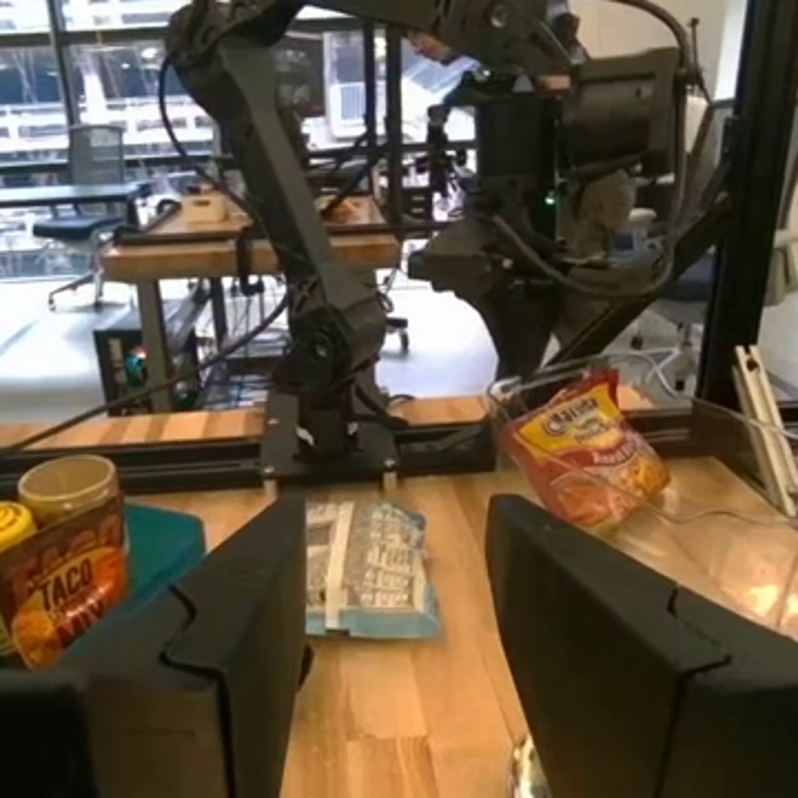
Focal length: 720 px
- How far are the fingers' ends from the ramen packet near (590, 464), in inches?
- Something like 17.4 in.
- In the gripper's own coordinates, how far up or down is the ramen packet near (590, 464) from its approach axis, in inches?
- Shift 6.3 in down.
